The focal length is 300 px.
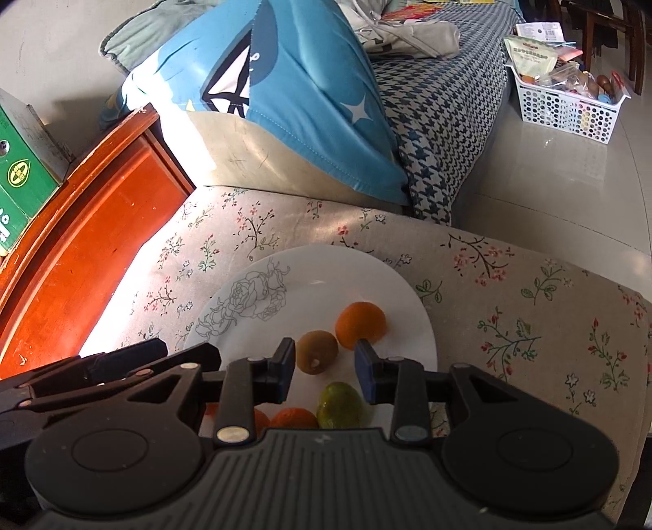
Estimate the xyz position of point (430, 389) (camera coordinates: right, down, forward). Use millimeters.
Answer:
(34, 36, 86)

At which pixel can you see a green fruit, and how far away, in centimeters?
[340,406], 15.9 centimeters

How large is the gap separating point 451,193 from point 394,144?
140mm

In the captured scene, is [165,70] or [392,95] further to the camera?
[392,95]

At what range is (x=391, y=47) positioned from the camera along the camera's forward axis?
0.35m

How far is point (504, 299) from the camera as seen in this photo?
180 millimetres

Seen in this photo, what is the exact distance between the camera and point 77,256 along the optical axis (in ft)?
1.03

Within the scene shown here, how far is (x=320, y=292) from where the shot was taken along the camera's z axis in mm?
235

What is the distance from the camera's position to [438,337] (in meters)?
0.19

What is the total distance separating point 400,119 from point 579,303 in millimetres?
245

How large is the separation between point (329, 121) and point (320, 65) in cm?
4.6

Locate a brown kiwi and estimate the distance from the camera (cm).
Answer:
[317, 352], 18.7 cm

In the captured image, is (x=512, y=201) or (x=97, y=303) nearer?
(x=97, y=303)

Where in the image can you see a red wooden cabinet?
(90, 245)

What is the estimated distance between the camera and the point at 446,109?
0.36 meters

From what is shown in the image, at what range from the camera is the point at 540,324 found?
0.16 m

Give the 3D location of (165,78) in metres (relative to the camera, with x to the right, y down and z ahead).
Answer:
(-0.175, -0.218, 0.255)

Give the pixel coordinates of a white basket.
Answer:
[567,102]

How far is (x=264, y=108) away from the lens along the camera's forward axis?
0.22 metres

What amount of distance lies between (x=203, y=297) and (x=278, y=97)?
0.655 ft

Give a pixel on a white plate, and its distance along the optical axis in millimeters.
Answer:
(326,277), 236 millimeters

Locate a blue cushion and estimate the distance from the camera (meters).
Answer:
(285, 102), 0.210 meters
